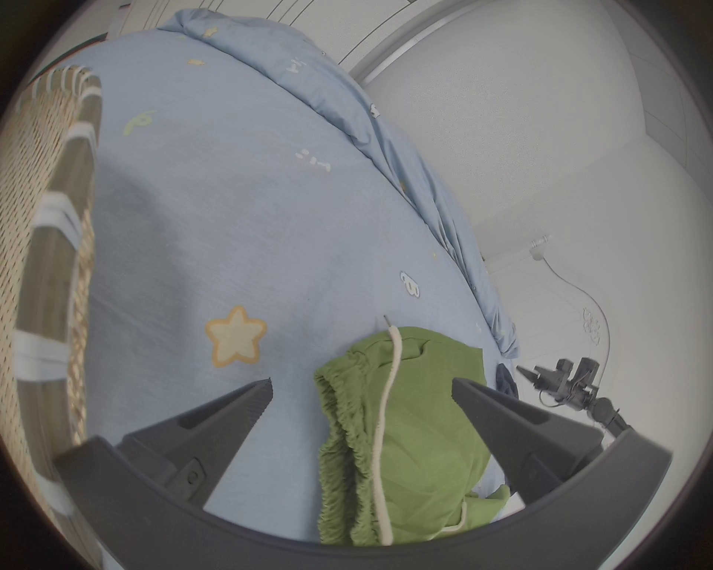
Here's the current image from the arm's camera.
When the spot at pixel x=357, y=143 and the spot at pixel x=251, y=233 are compared by distance to the camera, the closer is the spot at pixel x=251, y=233.
Along the camera's viewing axis, the spot at pixel x=360, y=107 is 333 mm out.
In this image, the depth of the spot at pixel x=370, y=233 is roughly 269 mm.
Weighing the spot at pixel x=386, y=291 against the spot at pixel x=318, y=225 for camera distance, the nearer is the spot at pixel x=318, y=225.
